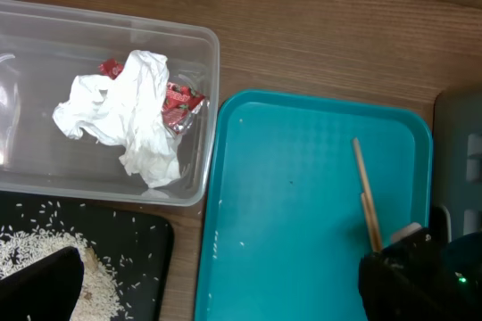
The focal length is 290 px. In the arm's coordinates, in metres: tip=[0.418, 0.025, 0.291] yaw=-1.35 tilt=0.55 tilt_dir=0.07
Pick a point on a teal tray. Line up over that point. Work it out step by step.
Teal tray: at (287, 241)
Spot straight below the gripper: (200, 204)
Offset right in the image ≈ 0.118 m
Offset up in the image ≈ -0.048 m
Image right, in the arm's axes = (cos(yaw), sin(yaw)) = (cos(-1.35), sin(-1.35)) = (0.219, -0.976)
Image up, in the arm's axes = (-sin(yaw), cos(yaw)) = (0.976, 0.219)
Move = offset right × image right + offset up × image up = 0.118 × (0.219, -0.976) + (-0.048) × (0.976, 0.219) = (-0.021, -0.126) m
New position = tip + move = (0.418, 0.025) + (-0.021, -0.126) = (0.397, -0.101) m
Distance to move = √((-0.021)² + (-0.126)²) = 0.128 m
Lined up before moving (within 0.02 m)? 0.128 ≥ 0.02, so no
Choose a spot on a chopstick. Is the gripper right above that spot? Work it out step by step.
Chopstick: at (367, 201)
Spot straight below the gripper: (200, 204)
Offset right in the image ≈ 0.232 m
Offset up in the image ≈ 0.006 m
Image right, in the arm's axes = (cos(yaw), sin(yaw)) = (cos(-1.35), sin(-1.35)) = (0.219, -0.976)
Image up, in the arm's axes = (-sin(yaw), cos(yaw)) = (0.976, 0.219)
Move = offset right × image right + offset up × image up = 0.232 × (0.219, -0.976) + 0.006 × (0.976, 0.219) = (0.057, -0.225) m
New position = tip + move = (0.418, 0.025) + (0.057, -0.225) = (0.475, -0.200) m
Distance to move = √(0.057² + (-0.225)²) = 0.232 m
Lined up (within 0.02 m)? 0.232 ≥ 0.02, so no
